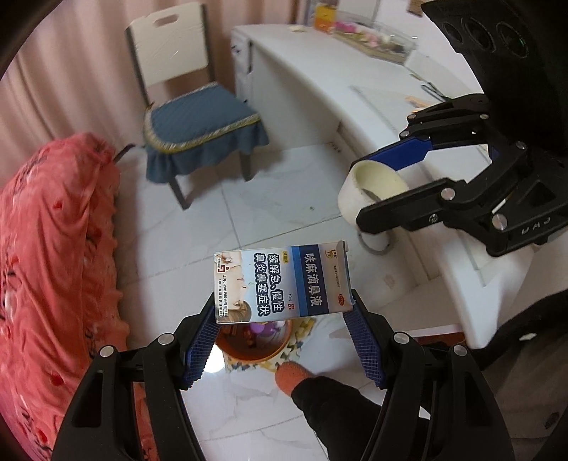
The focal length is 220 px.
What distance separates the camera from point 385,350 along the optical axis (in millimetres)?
68

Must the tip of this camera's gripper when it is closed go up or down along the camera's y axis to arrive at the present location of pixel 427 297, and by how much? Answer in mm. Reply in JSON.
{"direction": "down", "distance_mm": 122}

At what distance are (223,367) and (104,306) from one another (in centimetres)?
52.5

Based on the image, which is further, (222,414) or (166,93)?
(166,93)

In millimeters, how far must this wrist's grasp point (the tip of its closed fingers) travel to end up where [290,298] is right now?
35

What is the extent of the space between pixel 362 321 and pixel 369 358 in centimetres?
1.8

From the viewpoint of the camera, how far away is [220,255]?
0.340 ft

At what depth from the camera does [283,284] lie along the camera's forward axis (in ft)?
0.33

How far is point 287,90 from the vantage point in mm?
829

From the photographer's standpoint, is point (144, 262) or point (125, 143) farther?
point (125, 143)

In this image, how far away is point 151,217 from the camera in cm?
97.4

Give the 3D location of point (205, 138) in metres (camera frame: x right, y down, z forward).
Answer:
(-0.280, -0.385, 0.699)

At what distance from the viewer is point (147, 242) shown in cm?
92.1

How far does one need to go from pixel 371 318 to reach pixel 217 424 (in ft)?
3.10

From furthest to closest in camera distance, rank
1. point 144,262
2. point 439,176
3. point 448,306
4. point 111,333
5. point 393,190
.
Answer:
point 144,262 → point 111,333 → point 448,306 → point 439,176 → point 393,190

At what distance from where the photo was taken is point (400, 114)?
328 millimetres

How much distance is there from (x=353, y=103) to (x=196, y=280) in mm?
849

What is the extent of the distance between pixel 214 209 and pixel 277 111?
0.58 metres

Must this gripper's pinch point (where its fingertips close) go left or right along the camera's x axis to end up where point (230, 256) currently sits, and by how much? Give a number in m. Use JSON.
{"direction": "left", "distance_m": 0.025}

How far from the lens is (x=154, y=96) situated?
873 millimetres

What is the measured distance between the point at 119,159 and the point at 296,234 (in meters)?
1.33

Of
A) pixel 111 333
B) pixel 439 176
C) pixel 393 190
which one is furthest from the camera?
pixel 111 333

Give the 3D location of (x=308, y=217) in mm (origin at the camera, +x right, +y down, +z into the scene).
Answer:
(128, -125, 1042)

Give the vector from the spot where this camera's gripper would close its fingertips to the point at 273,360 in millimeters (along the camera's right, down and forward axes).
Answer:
(-28, 386, 579)

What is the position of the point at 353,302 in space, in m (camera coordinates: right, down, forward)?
(0.035, 0.028, 0.099)

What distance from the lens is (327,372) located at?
0.77 meters
